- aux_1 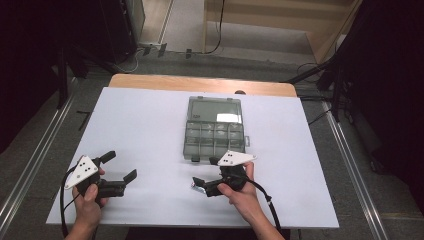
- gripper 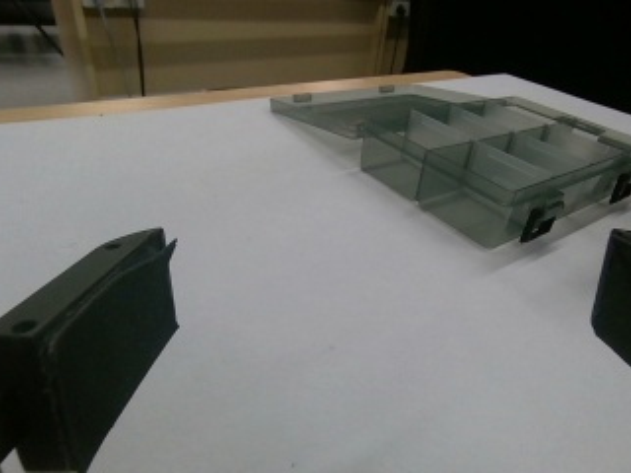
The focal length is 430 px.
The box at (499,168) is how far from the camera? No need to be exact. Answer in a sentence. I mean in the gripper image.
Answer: Relative to the camera, the box at (499,168) sits at a depth of 28 centimeters.
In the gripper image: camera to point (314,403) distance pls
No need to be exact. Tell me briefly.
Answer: The range from the camera to point (314,403) is 16 centimeters.
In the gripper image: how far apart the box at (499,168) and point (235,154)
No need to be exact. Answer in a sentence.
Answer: The estimated distance from point (235,154) to the box at (499,168) is 20 centimeters.
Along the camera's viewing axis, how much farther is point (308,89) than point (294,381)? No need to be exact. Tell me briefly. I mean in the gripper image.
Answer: Relative to point (294,381), point (308,89) is further back by 41 centimeters.
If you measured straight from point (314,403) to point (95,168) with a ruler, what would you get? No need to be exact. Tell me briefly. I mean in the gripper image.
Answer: Straight-line distance, point (314,403) to point (95,168): 23 centimeters.
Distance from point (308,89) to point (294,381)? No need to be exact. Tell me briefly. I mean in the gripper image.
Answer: The distance from point (294,381) to point (308,89) is 48 centimeters.
